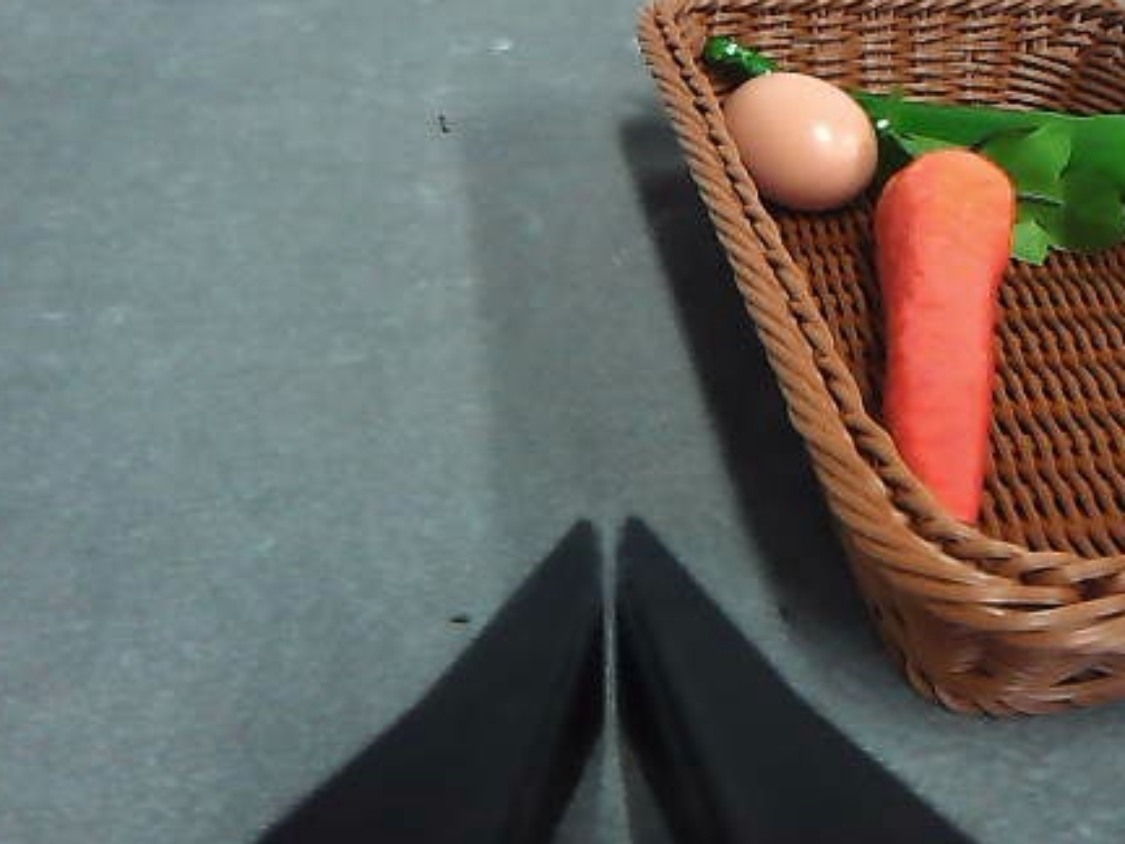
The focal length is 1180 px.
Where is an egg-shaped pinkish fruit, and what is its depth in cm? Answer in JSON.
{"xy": [803, 134], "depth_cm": 38.9}
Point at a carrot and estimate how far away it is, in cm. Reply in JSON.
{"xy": [946, 207], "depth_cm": 33.5}
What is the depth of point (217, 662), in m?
0.256
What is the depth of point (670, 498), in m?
0.307
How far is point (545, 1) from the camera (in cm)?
60.7
